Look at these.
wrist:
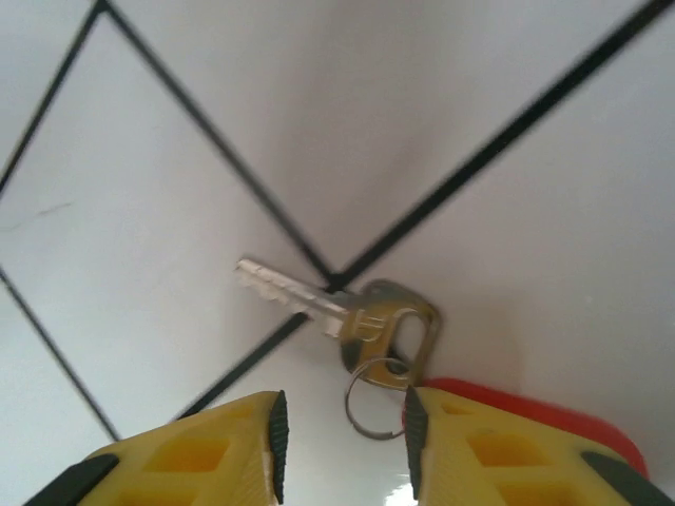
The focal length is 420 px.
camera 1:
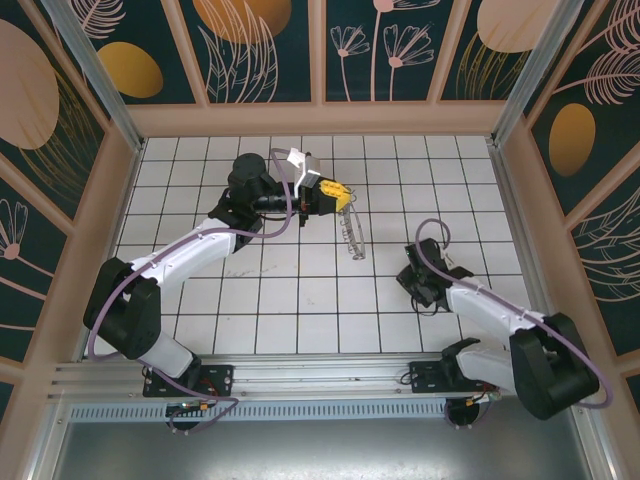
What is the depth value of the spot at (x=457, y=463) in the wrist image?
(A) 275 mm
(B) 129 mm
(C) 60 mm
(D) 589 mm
C
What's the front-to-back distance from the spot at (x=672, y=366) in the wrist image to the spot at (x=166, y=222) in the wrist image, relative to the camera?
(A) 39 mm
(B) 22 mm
A
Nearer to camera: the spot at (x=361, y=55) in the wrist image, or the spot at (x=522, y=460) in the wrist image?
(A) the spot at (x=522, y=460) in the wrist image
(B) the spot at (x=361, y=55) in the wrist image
A
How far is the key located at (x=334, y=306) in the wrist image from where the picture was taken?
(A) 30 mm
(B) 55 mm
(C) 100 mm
C
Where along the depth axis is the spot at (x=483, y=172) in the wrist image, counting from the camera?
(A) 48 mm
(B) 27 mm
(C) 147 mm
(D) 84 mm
D
